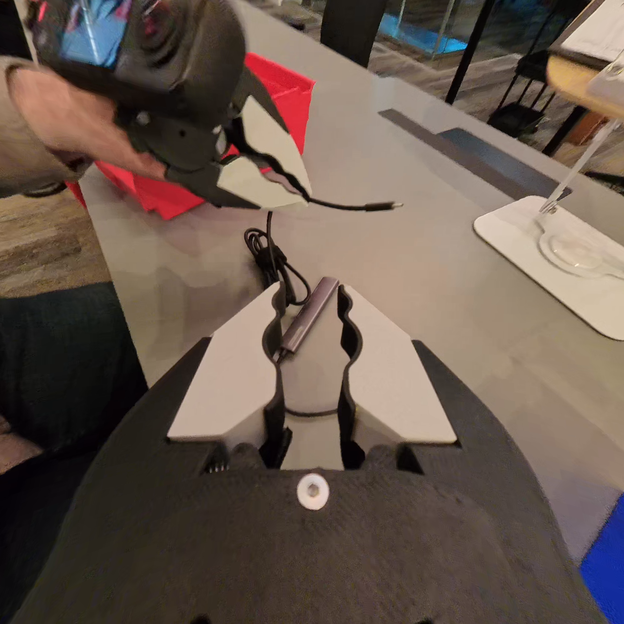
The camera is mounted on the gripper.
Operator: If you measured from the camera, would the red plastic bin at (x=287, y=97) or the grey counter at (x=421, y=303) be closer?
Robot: grey counter
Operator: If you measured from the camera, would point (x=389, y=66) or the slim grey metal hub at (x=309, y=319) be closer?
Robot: slim grey metal hub at (x=309, y=319)
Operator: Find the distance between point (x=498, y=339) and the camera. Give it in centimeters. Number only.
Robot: 29.0
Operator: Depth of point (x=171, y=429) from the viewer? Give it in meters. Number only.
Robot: 0.064
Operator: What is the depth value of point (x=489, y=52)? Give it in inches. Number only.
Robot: 120.2
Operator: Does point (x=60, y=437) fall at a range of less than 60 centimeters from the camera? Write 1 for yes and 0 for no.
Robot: 1
